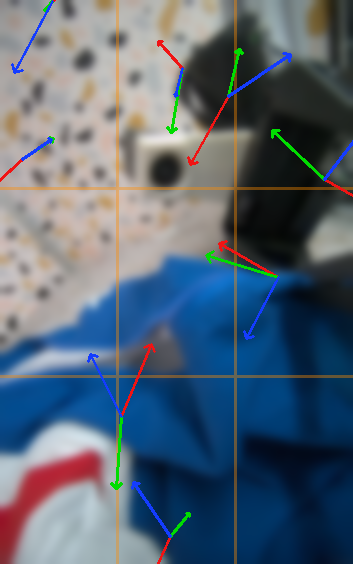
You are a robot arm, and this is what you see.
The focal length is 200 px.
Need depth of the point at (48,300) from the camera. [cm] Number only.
62.6
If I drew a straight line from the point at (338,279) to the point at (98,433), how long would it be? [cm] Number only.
15.8
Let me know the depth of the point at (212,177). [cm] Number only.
15.3
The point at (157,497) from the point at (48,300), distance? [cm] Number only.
62.2
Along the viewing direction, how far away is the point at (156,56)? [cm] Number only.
57.6
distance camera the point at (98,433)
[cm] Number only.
13.5
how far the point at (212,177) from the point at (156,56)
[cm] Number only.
69.3
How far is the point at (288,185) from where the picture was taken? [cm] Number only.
14.7
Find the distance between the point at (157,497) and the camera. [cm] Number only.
11.7
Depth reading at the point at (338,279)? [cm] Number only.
6.3
